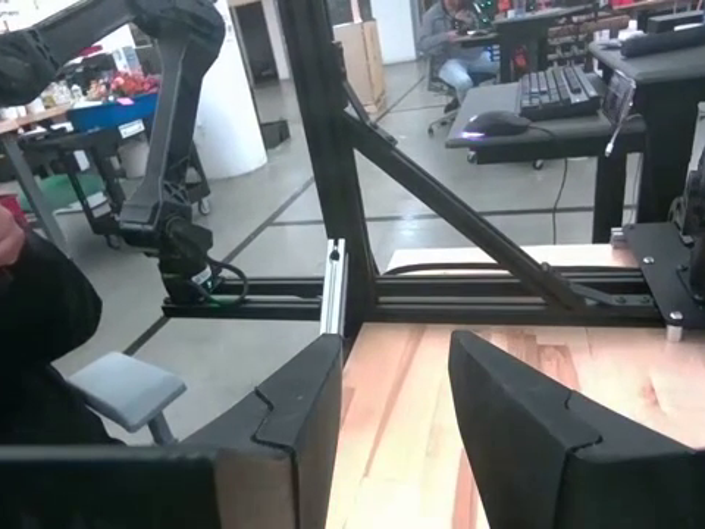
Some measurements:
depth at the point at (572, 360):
0.44 metres
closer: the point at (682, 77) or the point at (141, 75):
The point at (682, 77)
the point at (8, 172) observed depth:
2.89 metres
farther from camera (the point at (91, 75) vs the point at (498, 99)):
The point at (91, 75)
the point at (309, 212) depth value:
3.31 metres
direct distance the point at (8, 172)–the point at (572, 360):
3.44 metres
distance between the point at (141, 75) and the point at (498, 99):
3.05 metres
